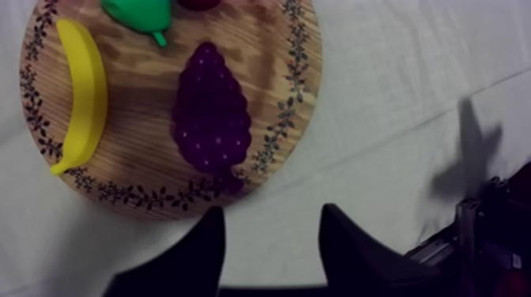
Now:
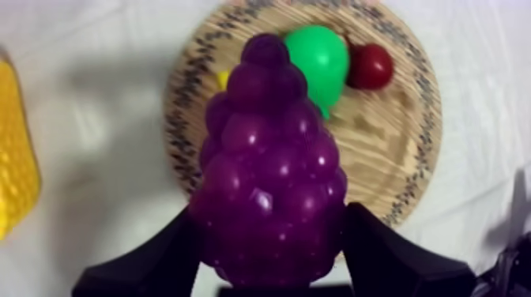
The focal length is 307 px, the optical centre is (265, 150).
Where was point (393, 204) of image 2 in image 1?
[266, 138]
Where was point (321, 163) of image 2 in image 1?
moved
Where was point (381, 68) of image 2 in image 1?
out of view
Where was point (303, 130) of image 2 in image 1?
moved
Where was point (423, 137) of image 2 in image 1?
[294, 52]
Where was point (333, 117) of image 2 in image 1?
[174, 44]
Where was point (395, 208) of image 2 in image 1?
[270, 144]
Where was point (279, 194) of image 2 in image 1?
moved
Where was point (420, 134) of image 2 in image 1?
[290, 50]
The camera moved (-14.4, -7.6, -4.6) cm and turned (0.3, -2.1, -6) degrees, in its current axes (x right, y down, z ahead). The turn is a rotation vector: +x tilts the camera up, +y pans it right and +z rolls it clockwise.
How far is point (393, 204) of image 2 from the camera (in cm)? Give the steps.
Match in image 1: (266, 138)
Lens distortion: too large to triangulate
Depth by eye ≈ 34.8 cm
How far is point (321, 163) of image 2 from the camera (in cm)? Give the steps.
Match in image 1: it moved, so can't triangulate
Depth by eye ≈ 11.6 cm
